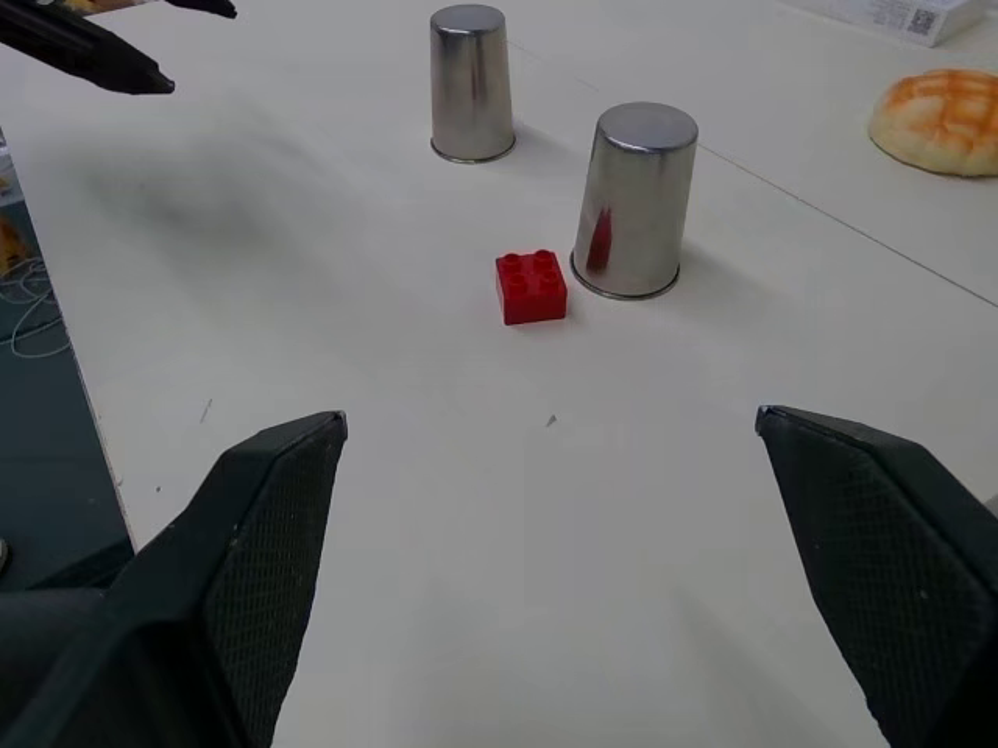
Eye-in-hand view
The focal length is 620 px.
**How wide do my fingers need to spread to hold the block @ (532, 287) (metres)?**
I'd estimate 0.032 metres.

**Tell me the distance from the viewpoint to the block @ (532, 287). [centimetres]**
It's roughly 29.2 centimetres from the lens.

